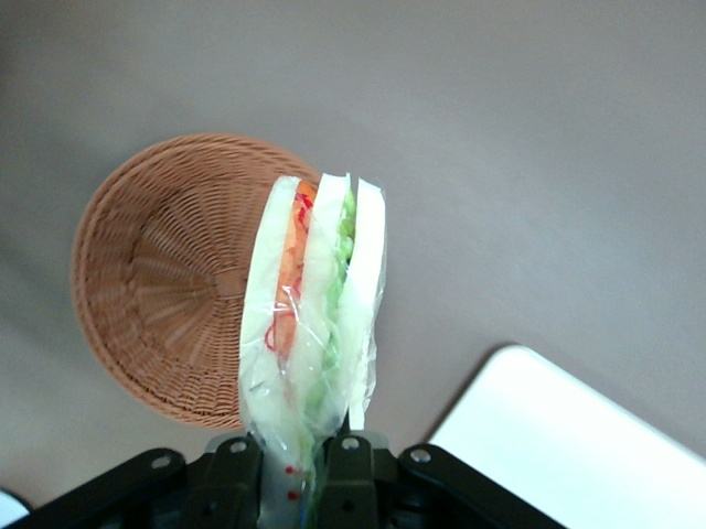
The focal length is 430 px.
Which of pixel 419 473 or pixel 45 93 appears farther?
pixel 45 93

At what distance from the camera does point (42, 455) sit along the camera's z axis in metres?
0.509

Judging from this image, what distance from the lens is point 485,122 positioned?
1.448 feet

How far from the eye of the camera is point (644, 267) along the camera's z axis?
461 mm

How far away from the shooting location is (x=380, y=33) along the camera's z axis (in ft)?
1.412

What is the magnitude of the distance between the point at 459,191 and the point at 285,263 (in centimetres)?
34.7

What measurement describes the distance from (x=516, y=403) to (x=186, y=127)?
1.551ft

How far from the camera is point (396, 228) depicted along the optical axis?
46.0cm

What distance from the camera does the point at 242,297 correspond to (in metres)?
0.463

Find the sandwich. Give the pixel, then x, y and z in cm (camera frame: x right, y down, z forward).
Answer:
(314, 320), at (-1.3, 1.6, 13.5)

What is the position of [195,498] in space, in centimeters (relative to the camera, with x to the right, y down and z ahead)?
(-3.3, 4.8, 8.8)

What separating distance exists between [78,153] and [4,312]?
20.2cm

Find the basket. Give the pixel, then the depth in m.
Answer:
(167, 276), 0.461 m

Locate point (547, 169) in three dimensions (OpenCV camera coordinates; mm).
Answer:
(201, -106, 447)

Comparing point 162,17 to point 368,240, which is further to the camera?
point 162,17

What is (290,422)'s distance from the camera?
4.98 inches

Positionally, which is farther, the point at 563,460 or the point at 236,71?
the point at 563,460

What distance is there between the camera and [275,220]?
0.153 metres

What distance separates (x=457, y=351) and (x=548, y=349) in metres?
0.102
